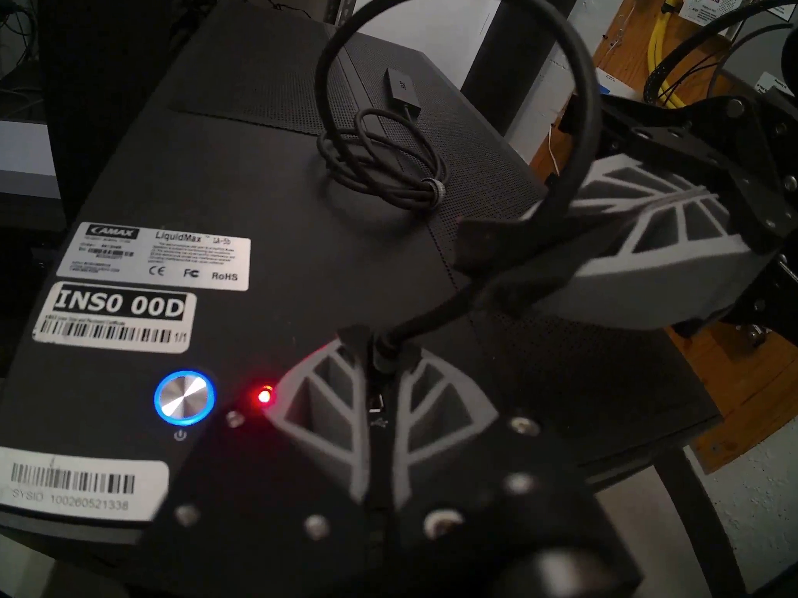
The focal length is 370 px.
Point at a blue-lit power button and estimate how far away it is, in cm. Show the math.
Pixel: (184, 394)
Endpoints: (154, 398), (215, 398)
Span in the image = 215 - 154 = 61 px
Physical span ≈ 1.8 cm
Depth = focal length × physical span / span in the image = 370 × 1.8 / 61 = 10.9 cm
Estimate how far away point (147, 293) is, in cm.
12.9
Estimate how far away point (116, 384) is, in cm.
10.3
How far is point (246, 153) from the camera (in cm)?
21.7
